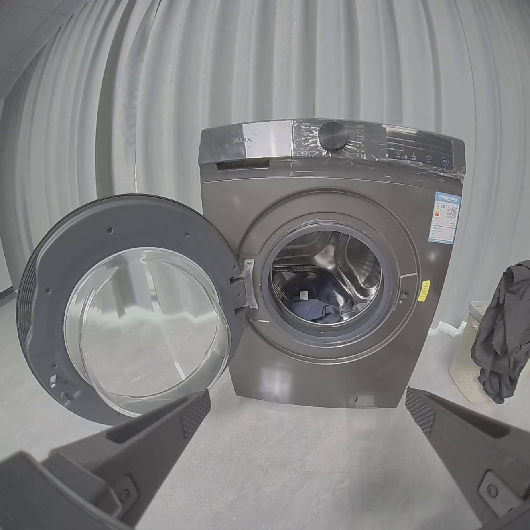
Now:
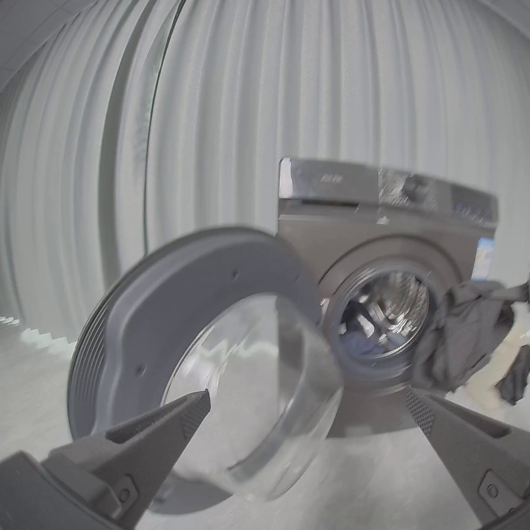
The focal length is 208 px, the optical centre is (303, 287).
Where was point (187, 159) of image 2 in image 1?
[170, 139]
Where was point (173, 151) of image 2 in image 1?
[157, 133]
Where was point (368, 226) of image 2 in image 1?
[283, 182]
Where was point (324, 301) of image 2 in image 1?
[249, 261]
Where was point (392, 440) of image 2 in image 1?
[347, 417]
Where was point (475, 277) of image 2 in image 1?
[436, 238]
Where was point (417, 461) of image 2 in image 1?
[367, 446]
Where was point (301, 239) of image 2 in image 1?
[221, 201]
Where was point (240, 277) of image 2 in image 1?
[116, 233]
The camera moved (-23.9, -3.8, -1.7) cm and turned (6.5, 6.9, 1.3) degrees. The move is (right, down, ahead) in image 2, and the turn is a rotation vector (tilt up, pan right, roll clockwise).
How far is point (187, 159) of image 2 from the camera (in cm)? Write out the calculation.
Same point in image 1: (170, 139)
Lens distortion: too large to triangulate
Depth by eye ~ 80.4 cm
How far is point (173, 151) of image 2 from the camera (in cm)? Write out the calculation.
Same point in image 1: (157, 133)
Lens distortion: too large to triangulate
Depth by eye ~ 77.7 cm
